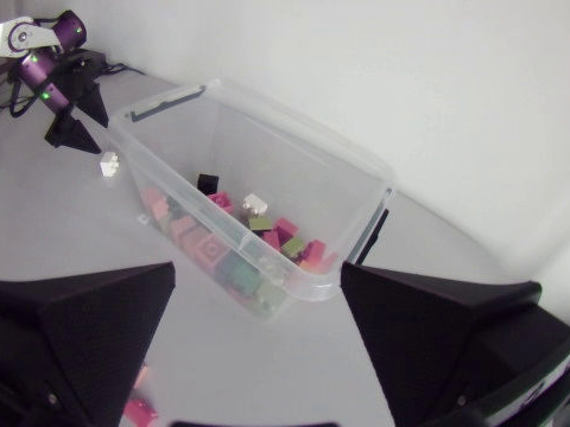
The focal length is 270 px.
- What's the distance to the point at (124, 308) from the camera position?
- Approximately 6.1 centimeters.
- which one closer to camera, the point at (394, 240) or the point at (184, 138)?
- The point at (184, 138).
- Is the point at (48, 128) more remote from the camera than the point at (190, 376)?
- Yes.
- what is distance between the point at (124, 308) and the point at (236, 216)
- Approximately 35.6 centimeters.
